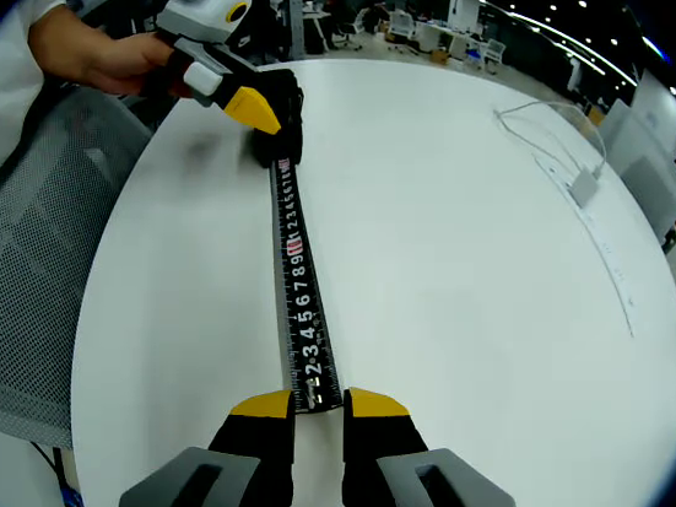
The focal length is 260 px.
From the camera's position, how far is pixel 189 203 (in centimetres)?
20.2

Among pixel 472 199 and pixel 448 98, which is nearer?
pixel 472 199

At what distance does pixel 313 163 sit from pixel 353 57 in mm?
3549

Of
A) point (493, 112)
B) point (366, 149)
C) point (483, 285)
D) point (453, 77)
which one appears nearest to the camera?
point (483, 285)

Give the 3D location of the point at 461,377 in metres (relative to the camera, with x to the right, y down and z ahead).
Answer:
(0.078, 0.075, 0.135)

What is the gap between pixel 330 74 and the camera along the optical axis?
39.9cm

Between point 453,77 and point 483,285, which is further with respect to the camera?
point 453,77

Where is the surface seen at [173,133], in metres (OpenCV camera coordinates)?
(-0.239, -0.181, 0.297)

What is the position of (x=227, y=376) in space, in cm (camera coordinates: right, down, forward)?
(-6.4, 7.2, 13.0)

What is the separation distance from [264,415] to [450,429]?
112 mm

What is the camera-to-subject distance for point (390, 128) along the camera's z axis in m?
0.277

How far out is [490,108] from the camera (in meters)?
0.366

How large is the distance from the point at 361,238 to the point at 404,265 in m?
0.036

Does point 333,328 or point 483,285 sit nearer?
point 333,328

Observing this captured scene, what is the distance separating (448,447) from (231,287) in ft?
0.563

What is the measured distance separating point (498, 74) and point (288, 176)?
15.663 ft

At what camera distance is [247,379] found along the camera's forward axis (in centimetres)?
13.0

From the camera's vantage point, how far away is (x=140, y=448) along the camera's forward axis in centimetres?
9.2

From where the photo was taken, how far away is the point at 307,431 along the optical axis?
11.6cm

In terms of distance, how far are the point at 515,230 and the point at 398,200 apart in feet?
0.393

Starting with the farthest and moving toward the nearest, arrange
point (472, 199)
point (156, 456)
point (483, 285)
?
point (472, 199) > point (483, 285) > point (156, 456)

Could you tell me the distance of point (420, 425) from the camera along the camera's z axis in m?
0.119

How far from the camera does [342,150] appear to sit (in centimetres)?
24.6
